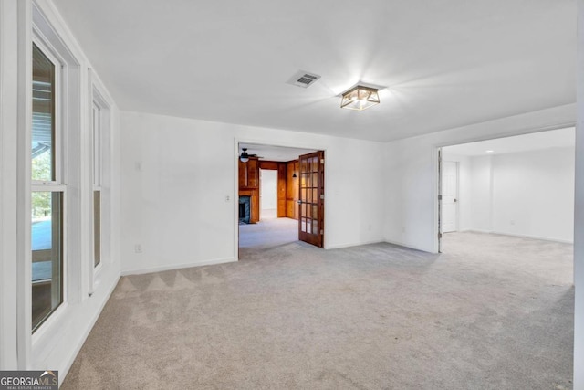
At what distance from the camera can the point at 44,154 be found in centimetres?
172

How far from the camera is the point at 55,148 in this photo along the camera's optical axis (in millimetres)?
1856

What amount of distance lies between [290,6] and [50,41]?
1574 mm

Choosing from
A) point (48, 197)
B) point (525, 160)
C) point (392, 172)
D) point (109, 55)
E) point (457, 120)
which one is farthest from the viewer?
point (525, 160)

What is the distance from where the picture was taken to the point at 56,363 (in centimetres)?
158

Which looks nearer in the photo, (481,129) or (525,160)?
(481,129)

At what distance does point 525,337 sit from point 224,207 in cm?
382

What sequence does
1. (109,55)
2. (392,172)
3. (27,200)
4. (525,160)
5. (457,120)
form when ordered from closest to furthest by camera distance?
(27,200) → (109,55) → (457,120) → (392,172) → (525,160)

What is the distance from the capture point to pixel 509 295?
2936 millimetres

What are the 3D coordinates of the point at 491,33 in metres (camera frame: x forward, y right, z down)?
(1.76, 1.38, -1.12)

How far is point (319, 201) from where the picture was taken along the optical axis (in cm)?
525

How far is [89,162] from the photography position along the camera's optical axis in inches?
84.0

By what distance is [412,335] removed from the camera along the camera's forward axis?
2.14 metres

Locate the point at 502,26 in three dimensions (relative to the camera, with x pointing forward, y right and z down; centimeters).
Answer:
(169, 139, -112)

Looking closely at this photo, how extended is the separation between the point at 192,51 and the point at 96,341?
243 cm

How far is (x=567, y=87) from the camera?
264 cm

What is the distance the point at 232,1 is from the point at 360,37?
90 cm

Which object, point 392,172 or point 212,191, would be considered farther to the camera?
point 392,172

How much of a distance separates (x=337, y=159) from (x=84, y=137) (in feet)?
13.8

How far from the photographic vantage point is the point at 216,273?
12.0 feet

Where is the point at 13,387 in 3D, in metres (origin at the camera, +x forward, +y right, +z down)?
(1.17, -1.29, 0.89)

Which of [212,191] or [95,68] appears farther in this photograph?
[212,191]

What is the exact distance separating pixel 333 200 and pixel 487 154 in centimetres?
533
